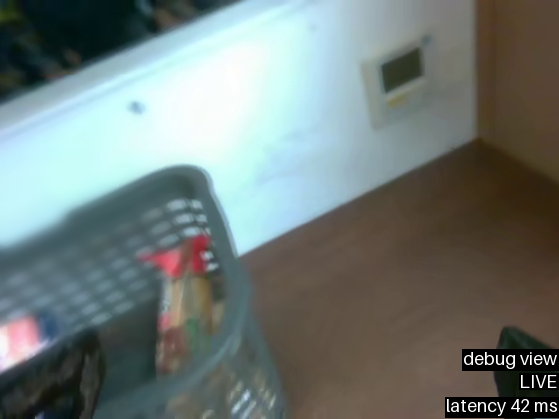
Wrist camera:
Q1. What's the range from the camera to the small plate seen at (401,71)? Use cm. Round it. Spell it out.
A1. sixty-three centimetres

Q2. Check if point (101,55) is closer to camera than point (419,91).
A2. yes

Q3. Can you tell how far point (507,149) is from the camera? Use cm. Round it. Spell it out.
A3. seventy-one centimetres

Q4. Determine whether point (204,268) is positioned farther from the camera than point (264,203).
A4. no

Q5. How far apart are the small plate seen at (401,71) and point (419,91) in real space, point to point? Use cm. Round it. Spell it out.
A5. six centimetres

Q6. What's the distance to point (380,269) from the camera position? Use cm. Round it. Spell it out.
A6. sixty-one centimetres

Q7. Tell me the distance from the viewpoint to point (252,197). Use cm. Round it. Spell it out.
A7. sixty-eight centimetres

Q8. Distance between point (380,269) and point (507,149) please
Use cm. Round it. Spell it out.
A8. thirty-seven centimetres

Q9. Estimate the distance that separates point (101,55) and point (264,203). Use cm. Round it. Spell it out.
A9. thirty-four centimetres

